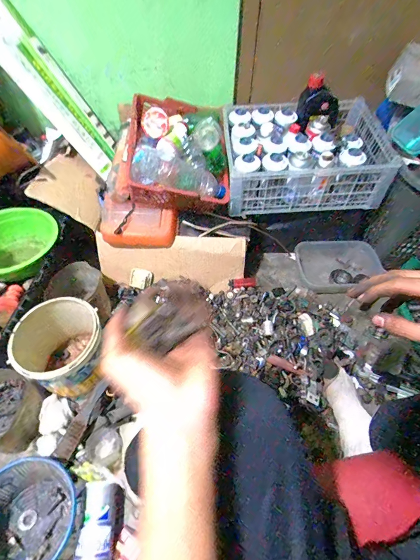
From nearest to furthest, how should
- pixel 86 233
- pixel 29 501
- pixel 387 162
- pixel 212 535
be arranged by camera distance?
pixel 212 535, pixel 29 501, pixel 387 162, pixel 86 233

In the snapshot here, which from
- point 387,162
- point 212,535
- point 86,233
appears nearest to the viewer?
point 212,535

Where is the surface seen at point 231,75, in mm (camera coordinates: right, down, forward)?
(61, -587, 886)

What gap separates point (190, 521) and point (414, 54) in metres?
0.945

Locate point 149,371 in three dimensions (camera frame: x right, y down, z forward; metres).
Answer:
(-0.049, 0.074, 0.250)

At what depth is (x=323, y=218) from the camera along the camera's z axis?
0.893m

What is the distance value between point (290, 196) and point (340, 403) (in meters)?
0.519

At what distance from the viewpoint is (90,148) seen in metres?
0.895

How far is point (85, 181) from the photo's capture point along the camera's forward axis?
907 millimetres

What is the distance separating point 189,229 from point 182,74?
1.517 feet

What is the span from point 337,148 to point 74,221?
0.712 meters

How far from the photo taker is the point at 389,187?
75.0 centimetres

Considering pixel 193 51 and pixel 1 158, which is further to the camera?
pixel 193 51

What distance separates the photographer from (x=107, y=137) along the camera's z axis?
95.8cm

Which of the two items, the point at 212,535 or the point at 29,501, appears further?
the point at 29,501

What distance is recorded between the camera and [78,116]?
0.881 metres

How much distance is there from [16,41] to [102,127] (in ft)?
0.857

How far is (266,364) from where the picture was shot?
74.4 cm

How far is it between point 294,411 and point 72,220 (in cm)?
72.7

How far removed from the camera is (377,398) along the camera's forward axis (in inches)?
28.27

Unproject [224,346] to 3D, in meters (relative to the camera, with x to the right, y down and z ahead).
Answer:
(0.037, 0.169, 0.783)

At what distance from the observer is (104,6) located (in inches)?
32.04

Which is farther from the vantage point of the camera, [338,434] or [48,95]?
[48,95]
